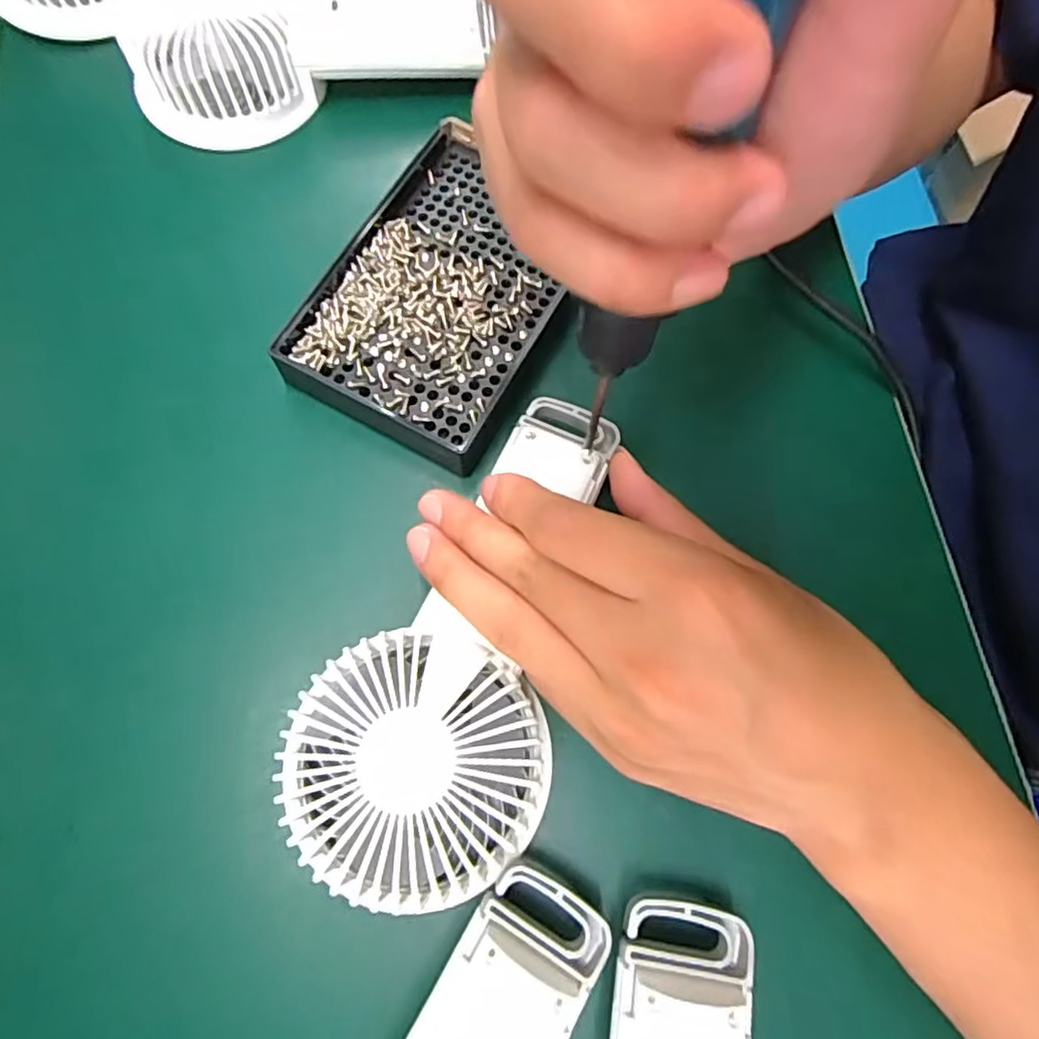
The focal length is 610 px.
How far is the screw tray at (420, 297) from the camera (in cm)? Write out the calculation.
Edges: (472, 134), (284, 380)
True size ≈ 13.3 cm
Size in pixels = √((472 - 284)² + (380 - 134)²) = 310 px
Depth = focal length × true size / size in pixels = 610 × 13.3 / 310 = 26.2 cm
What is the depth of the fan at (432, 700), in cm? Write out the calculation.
Edges: (540, 398), (435, 911)
True size ≈ 18.3 cm
Size in pixels = √((540 - 435)² + (911 - 398)²) = 524 px
Depth = focal length × true size / size in pixels = 610 × 18.3 / 524 = 21.3 cm
